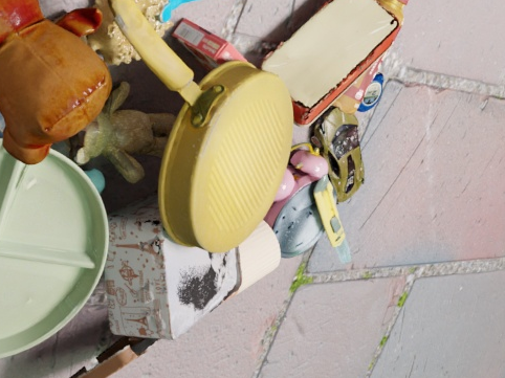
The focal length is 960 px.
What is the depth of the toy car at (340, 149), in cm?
129.4
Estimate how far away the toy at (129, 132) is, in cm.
99.8
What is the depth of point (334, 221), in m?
1.260
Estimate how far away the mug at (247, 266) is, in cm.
118.4
